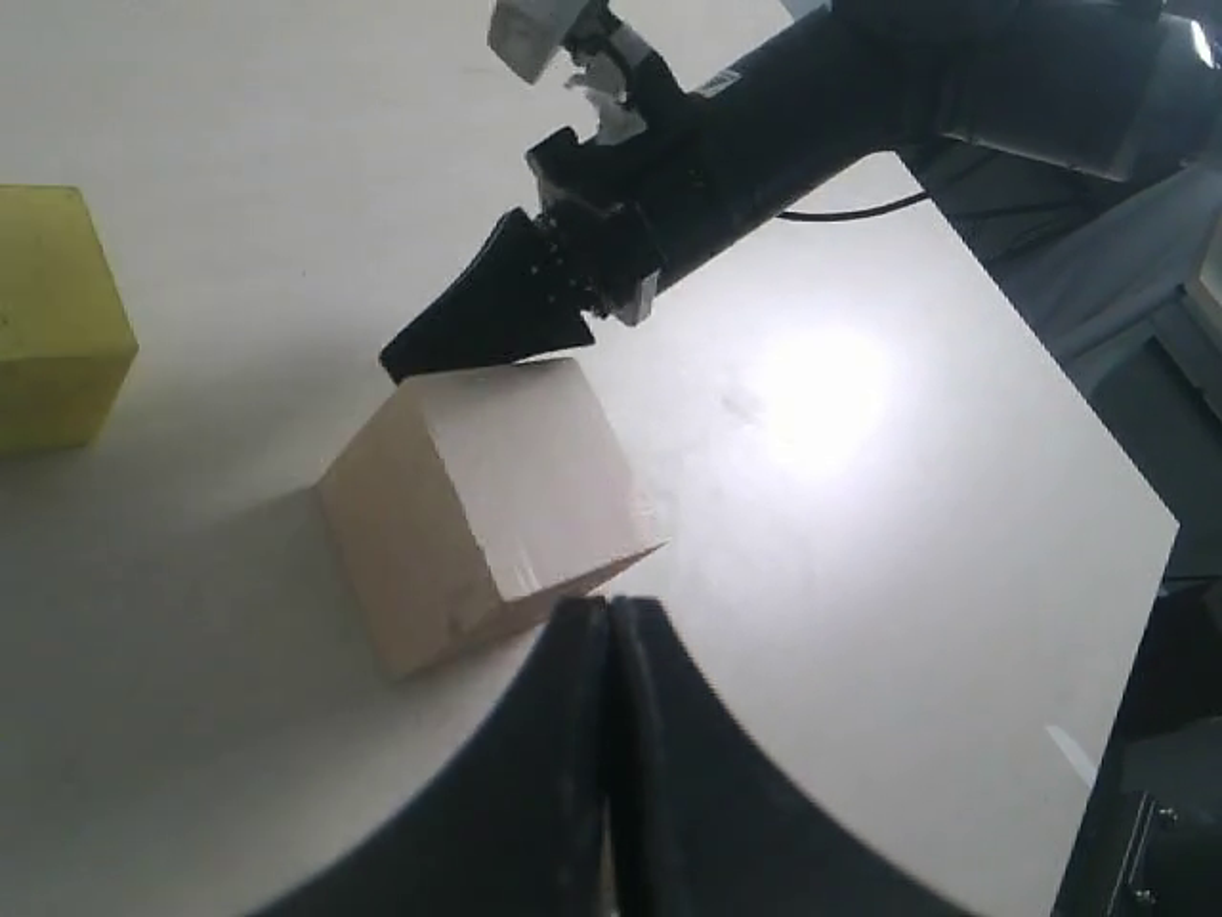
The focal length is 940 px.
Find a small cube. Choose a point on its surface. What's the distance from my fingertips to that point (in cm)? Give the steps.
Where the fingertips would meet: pixel (620, 666), depth ≈ 12.0 cm
Small cube: pixel (482, 505), depth ≈ 29.4 cm
Ahead = object depth − fingertip depth = 29.4 − 12.0 = 17.4 cm
Right of the fingertips ≈ -4.1 cm
Down from the fingertips ≈ -0.4 cm
Total distance = √(ahead² + right² + down²) = √(17.4² + (-4.1)² + (-0.4)²) = 17.9 cm
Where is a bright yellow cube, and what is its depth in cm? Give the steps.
Position in the image: (65, 329)
Edge pixels: (68, 188), (68, 446)
Apparent size = 446 − 188 = 258 px
True size ≈ 8.1 cm
Depth = focal length × true size ÷ apparent size = 940 × 8.1 ÷ 258 = 29.5 cm
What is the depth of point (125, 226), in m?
0.368
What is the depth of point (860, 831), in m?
0.437
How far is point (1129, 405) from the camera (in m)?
2.933
